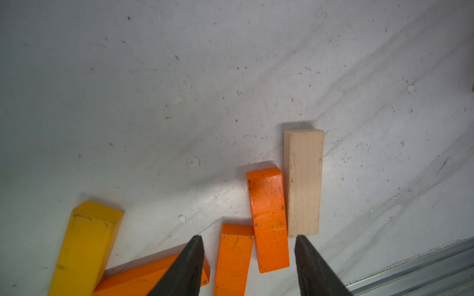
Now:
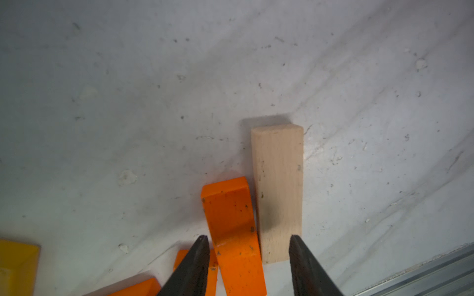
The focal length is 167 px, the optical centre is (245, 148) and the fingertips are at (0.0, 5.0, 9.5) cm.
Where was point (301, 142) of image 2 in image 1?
[322, 141]
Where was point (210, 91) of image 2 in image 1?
[258, 102]
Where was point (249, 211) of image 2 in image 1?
[281, 193]
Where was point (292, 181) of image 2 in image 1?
[314, 171]
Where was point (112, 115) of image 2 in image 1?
[190, 116]
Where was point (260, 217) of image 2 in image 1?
[289, 198]
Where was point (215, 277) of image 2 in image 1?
[251, 245]
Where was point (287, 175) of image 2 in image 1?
[311, 165]
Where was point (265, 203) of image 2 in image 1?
[293, 187]
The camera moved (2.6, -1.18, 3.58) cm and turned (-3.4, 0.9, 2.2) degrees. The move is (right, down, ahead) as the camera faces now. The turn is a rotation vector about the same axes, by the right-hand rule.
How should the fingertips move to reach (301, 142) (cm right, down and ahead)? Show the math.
Same point in image 1: (322, 141)
Lens distortion: small
Corrected for the turn = (322, 141) rotated by (3.4, -0.9, -2.2) degrees = (319, 128)
Disparity in x = 319 − 301 = 18 px
Pixels from centre = 319 − 245 = 74 px
Depth = (focal length × move right − pixels from centre × move ahead) / disparity = (167 × 2.6 − 74 × 3.58) / 18 = (434.2 − 264.92) / 18 = 169.28 / 18 = 9.4 cm
Right of the camera = (x − centre x) × depth / focal length = (301 − 245) × 9.4 / 167 = 3.2 cm
Down from the camera = (y − centre y) × depth / focal length = (142 − 148) × 9.4 / 167 = -0.3 cm
Offset = (right, down, depth) − fingertips = (3.2, -0.3, 9.4) − (0.0, 5.0, 9.5) = (3.2, -5.3, -0.1) cm
Between the fingers? no
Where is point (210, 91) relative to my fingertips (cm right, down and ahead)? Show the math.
Same point in image 1: (258, 102)
Lens distortion: small
Corrected for the turn = (258, 102) rotated by (3.4, -0.9, -2.2) degrees = (254, 91)
Disparity in x = 254 − 210 = 44 px
Pixels from centre = 254 − 245 = 9 px
Depth = (focal length × move right − pixels from centre × move ahead) / disparity = (167 × 2.6 − 9 × 3.58) / 44 = (434.2 − 32.22) / 44 = 401.98 / 44 = 9.1 cm
Right of the camera ≈ -1.9 cm
Down from the camera ≈ -2.9 cm
Offset = (right, down, depth) − fingertips = (-1.9, -2.9, 9.1) − (0.0, 5.0, 9.5) = (-1.9, -7.9, -0.4) cm
Between the fingers? no
